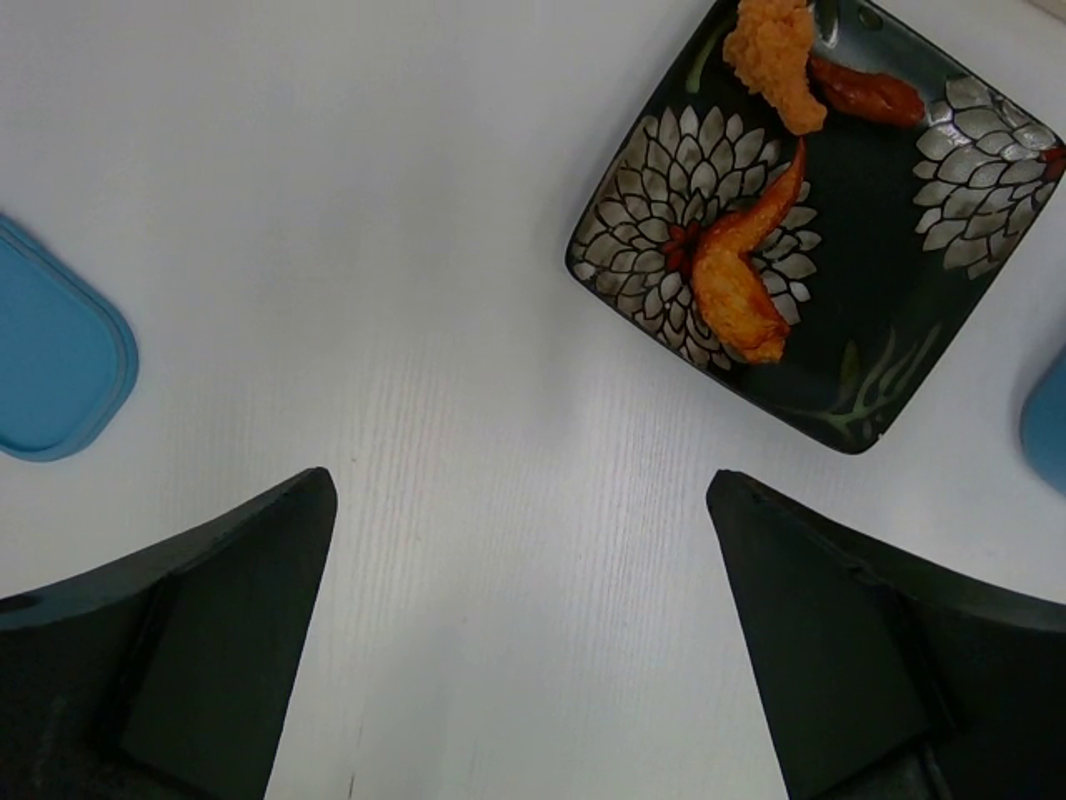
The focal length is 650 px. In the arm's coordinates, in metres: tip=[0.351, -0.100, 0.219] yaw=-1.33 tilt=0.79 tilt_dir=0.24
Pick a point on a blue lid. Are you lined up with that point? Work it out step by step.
Blue lid: pixel (69, 349)
Spot straight below the gripper: (529, 414)
Error right in the picture ≈ -0.249 m
Error up in the picture ≈ 0.032 m
Picture right, in the arm's axes = (cos(yaw), sin(yaw)) = (cos(-1.33), sin(-1.33)) = (0.238, -0.971)
Picture up, in the arm's axes = (-sin(yaw), cos(yaw)) = (0.971, 0.238)
Move = error right × picture right + error up × picture up = -0.249 × (0.238, -0.971) + 0.032 × (0.971, 0.238) = (-0.028, 0.249) m
Target = tip + move = (0.351, -0.100) + (-0.028, 0.249) = (0.323, 0.149) m
Length of the move = √((-0.028)² + 0.249²) = 0.251 m
Lined up (within 0.02 m)? 0.251 ≥ 0.02, so no
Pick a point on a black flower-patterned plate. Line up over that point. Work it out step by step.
Black flower-patterned plate: pixel (905, 224)
Spot straight below the gripper: (529, 414)
Error right in the picture ≈ 0.195 m
Error up in the picture ≈ 0.103 m
Picture right, in the arm's axes = (cos(yaw), sin(yaw)) = (cos(-1.33), sin(-1.33)) = (0.238, -0.971)
Picture up, in the arm's axes = (-sin(yaw), cos(yaw)) = (0.971, 0.238)
Move = error right × picture right + error up × picture up = 0.195 × (0.238, -0.971) + 0.103 × (0.971, 0.238) = (0.146, -0.165) m
Target = tip + move = (0.351, -0.100) + (0.146, -0.165) = (0.497, -0.265) m
Length of the move = √(0.146² + (-0.165)²) = 0.220 m
Lined up before moving (within 0.02 m)? 0.220 ≥ 0.02, so no
